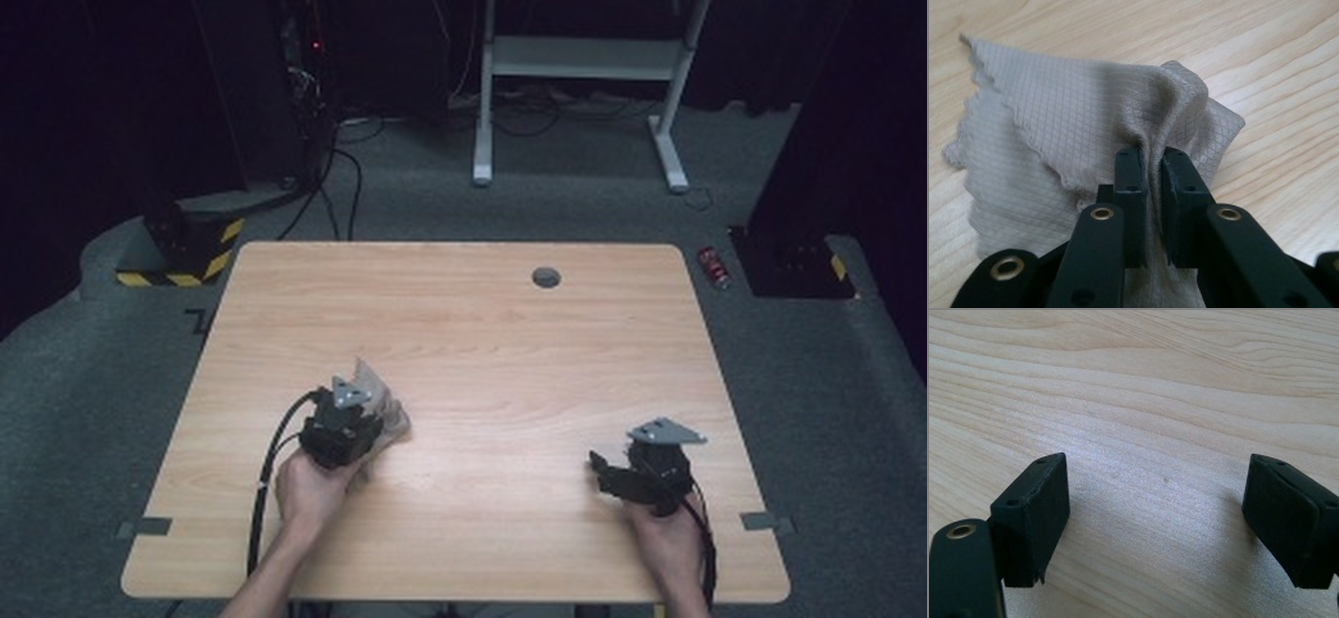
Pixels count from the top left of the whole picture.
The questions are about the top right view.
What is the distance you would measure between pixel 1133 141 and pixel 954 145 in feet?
0.275

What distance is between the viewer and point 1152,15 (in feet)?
0.561

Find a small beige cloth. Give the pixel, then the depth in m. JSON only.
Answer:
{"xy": [1061, 128], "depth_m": 0.120}

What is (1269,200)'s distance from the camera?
0.418 ft

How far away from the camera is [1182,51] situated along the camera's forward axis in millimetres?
160

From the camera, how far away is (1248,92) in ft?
0.499

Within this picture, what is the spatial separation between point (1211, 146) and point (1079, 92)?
0.068 m

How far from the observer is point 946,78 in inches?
5.67

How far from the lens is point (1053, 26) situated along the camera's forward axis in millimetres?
163

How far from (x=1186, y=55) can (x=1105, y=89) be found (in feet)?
0.190

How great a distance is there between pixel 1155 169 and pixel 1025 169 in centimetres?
5.1

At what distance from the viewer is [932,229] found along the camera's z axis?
113 mm

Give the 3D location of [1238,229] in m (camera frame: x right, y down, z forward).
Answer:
(0.025, 0.018, 0.067)

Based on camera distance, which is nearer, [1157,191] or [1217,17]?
[1157,191]

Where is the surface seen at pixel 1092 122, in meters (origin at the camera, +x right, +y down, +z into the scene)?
(-0.019, -0.014, 0.125)

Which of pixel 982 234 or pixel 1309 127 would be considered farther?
pixel 1309 127

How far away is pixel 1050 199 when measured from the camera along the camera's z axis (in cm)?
10.2

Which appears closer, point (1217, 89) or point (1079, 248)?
point (1079, 248)
